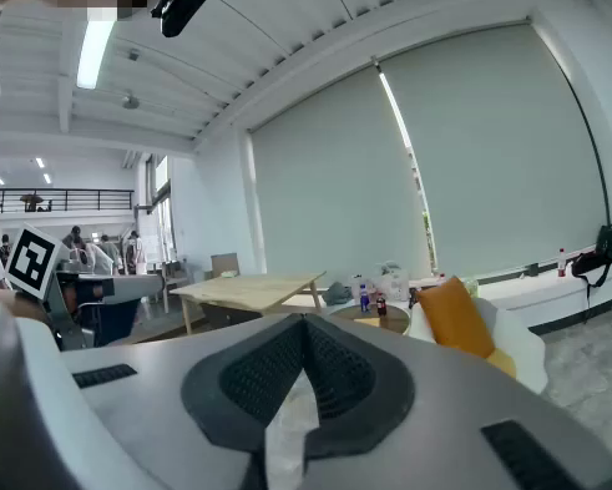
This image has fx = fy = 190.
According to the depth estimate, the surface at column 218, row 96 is 1.8 m from the camera.
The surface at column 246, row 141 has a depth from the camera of 2.2 m.
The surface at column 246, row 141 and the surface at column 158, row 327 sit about 2.6 m from each other.
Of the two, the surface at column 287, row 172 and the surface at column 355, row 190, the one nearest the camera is the surface at column 355, row 190.
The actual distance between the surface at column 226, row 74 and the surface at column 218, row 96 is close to 0.4 m.
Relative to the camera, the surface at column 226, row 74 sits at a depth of 1.5 m.
